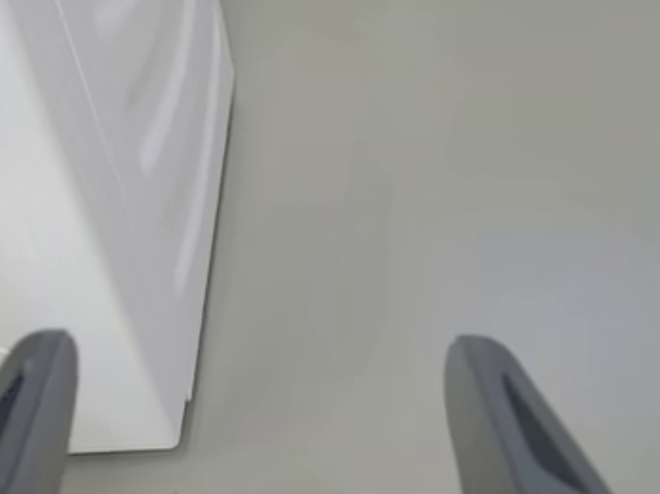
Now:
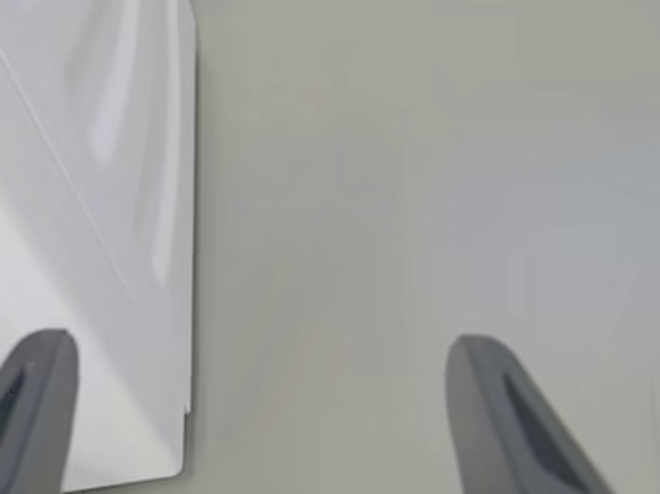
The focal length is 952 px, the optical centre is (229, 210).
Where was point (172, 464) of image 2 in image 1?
[172, 441]
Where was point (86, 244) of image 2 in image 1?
[124, 237]
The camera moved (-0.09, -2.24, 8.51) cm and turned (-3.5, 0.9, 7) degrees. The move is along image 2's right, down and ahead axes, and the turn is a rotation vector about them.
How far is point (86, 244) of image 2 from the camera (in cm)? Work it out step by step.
In image 1: (124, 237)
Lens distortion: small
With the camera's turn undone = (124, 237) rotated by (3.5, -0.9, -7) degrees = (109, 193)
Disparity in y = 193 - 244 = -51 px
Pixels from centre = 193 - 210 = -17 px
Depth = (focal length · move down - pixels from centre · move ahead) / disparity = (952 · (-2.24) - (-17) · 8.51) / (-51) = (-2132.48 - (-144.67)) / (-51) = -1987.81 / (-51) = 39.0 cm
